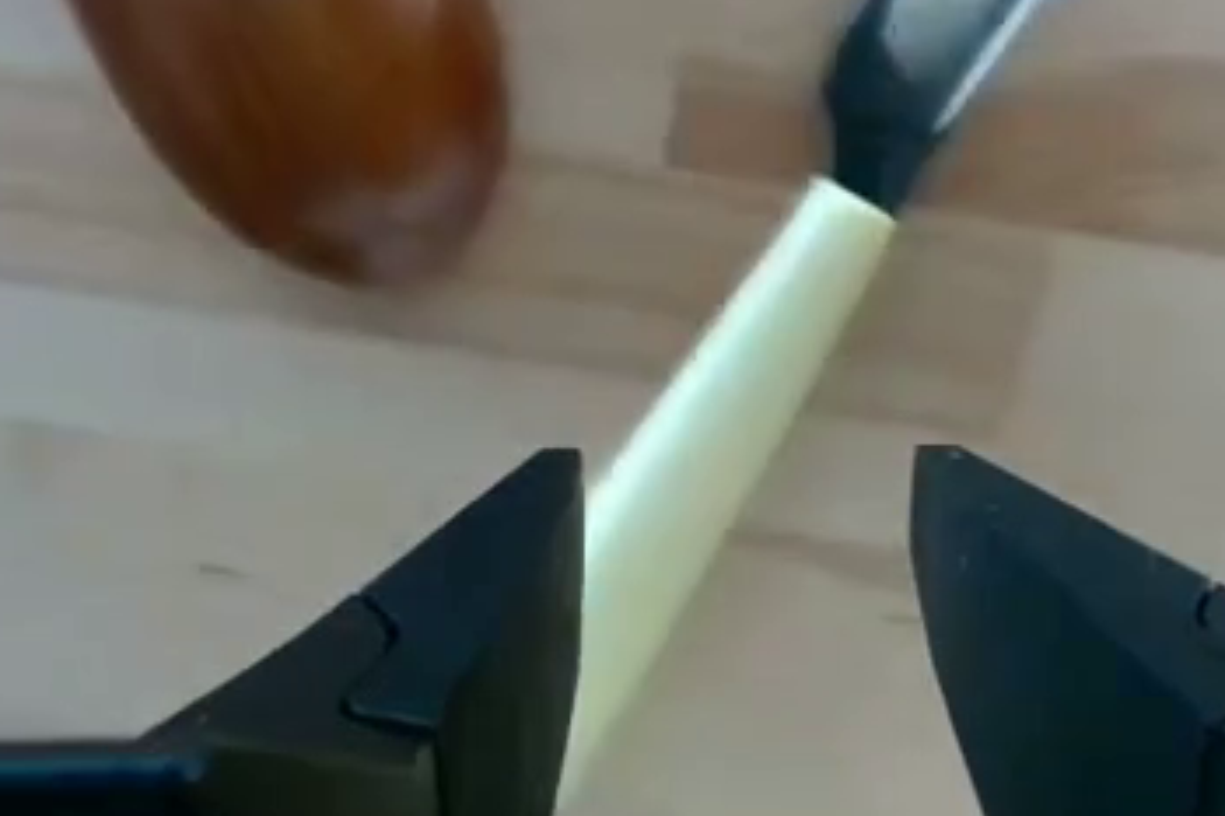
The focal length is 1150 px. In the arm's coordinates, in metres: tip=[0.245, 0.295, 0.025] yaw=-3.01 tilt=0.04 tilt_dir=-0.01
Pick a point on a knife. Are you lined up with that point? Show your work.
Knife: at (862, 183)
Where the gripper would land: (762, 403)
Offset right in the picture ≈ 0.010 m
Offset up in the picture ≈ 0.025 m
Picture right, in the arm's axes = (cos(yaw), sin(yaw)) = (cos(-3.01), sin(-3.01)) = (-0.991, -0.131)
Picture up, in the arm's axes = (-sin(yaw), cos(yaw)) = (0.131, -0.991)
Move = offset right × picture right + offset up × picture up = 0.010 × (-0.991, -0.131) + 0.025 × (0.131, -0.991) = (-0.007, -0.026) m
New position = tip + move = (0.245, 0.295) + (-0.007, -0.026) = (0.238, 0.269) m
Distance to move = √((-0.007)² + (-0.026)²) = 0.027 m
Lined up (within 0.02 m)? 0.027 ≥ 0.02, so no
